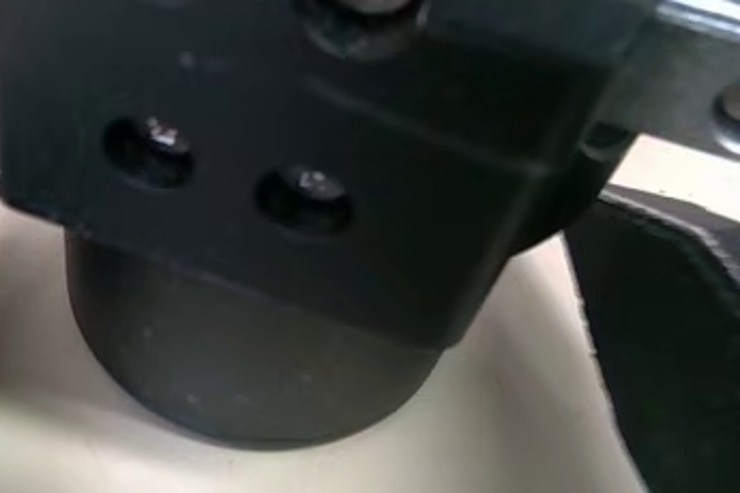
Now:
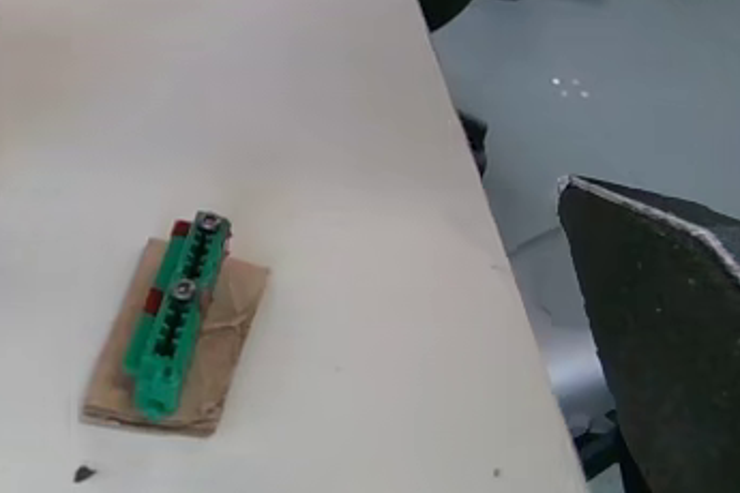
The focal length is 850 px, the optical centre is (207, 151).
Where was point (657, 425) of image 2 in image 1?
on the gripper
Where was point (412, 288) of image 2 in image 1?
out of view
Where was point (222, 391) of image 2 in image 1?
out of view
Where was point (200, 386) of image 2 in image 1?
out of view
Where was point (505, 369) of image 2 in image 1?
out of view
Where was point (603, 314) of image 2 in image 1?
on the gripper
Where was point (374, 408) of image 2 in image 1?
out of view
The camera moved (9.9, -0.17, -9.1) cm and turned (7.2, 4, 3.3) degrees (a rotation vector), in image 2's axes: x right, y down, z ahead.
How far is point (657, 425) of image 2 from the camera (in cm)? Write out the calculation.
Same point in image 1: it moves with the camera, so can't triangulate
Depth ~ 7.9 cm
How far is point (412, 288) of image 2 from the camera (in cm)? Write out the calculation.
Same point in image 1: out of view, so can't triangulate
Depth ~ 20.8 cm
